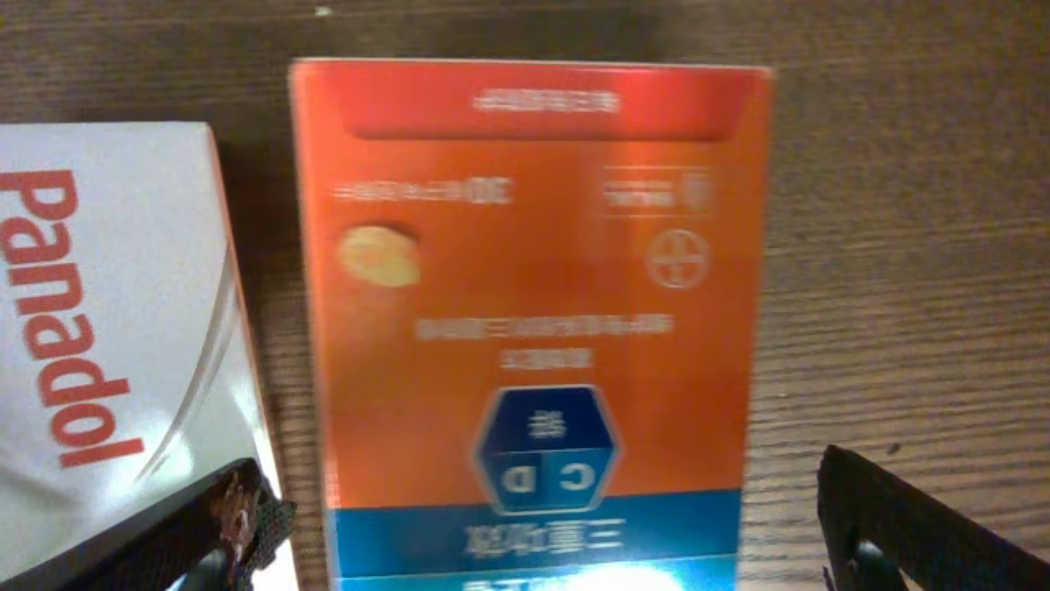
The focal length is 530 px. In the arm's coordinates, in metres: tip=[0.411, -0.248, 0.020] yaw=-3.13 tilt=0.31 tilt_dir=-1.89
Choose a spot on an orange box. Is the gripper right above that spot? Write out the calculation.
Orange box: pixel (534, 194)
Going straight down, the gripper lands at: (519, 489)
Error right in the image ≈ 0.001 m
Error up in the image ≈ 0.051 m
Image right, in the arm's axes = (cos(yaw), sin(yaw)) = (cos(-3.13), sin(-3.13)) = (-1.000, -0.012)
Image up, in the arm's axes = (-sin(yaw), cos(yaw)) = (0.012, -1.000)
Move = error right × image right + error up × image up = 0.001 × (-1.000, -0.012) + 0.051 × (0.012, -1.000) = (0.000, -0.051) m
New position = tip + move = (0.411, -0.248) + (0.000, -0.051) = (0.411, -0.299) m
Length of the move = √(0.000² + (-0.051)²) = 0.051 m
Lined up (within 0.02 m)? 0.051 ≥ 0.02, so no
